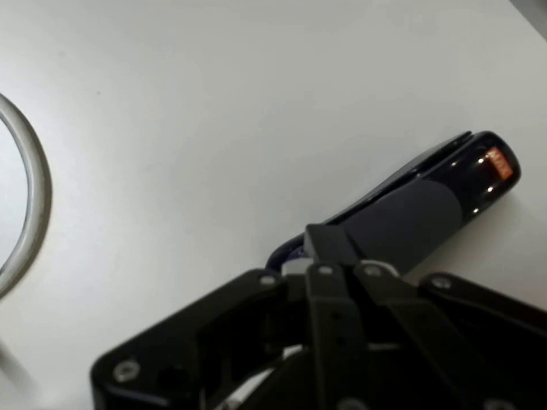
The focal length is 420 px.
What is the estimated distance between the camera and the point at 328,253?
14.4 centimetres

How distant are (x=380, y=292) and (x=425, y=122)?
0.527 feet

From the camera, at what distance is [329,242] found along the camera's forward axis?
0.499ft

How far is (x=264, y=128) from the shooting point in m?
0.237

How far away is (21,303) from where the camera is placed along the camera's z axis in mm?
212

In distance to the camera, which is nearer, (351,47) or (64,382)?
(64,382)

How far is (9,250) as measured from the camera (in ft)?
0.698

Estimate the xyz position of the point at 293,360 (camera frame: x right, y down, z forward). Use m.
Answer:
(0.004, 0.035, 0.093)

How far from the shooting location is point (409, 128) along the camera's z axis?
9.75 inches

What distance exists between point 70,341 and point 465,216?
0.670 ft

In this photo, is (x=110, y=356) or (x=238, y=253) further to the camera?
(x=238, y=253)

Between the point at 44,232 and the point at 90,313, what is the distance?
0.050 meters

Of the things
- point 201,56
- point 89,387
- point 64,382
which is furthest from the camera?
point 201,56

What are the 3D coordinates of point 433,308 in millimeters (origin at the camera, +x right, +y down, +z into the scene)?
(39, 26, 105)

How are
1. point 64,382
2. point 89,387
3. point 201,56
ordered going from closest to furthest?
point 89,387, point 64,382, point 201,56

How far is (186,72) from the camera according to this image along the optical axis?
0.235 m

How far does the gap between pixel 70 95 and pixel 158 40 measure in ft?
0.190

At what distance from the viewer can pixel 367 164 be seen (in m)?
0.242

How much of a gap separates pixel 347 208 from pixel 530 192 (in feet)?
0.360

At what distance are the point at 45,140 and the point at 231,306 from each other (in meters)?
0.173

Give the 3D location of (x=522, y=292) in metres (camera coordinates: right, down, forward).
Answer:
(0.141, 0.050, 0.246)

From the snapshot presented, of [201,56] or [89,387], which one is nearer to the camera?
[89,387]

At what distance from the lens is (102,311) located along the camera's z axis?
216 mm
